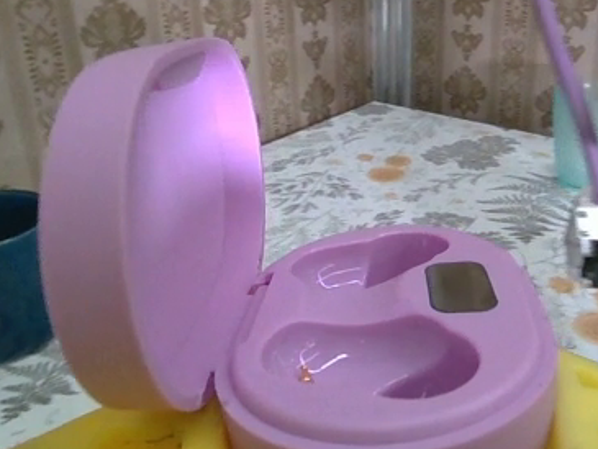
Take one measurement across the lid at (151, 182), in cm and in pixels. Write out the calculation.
Physical span ~ 3.6 cm
Opposite edges: (151, 46), (151, 407)
Span in the image = 407 - 46 = 361 px
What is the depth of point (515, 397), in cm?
6.3
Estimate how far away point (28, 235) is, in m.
0.39
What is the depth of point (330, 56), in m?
0.86
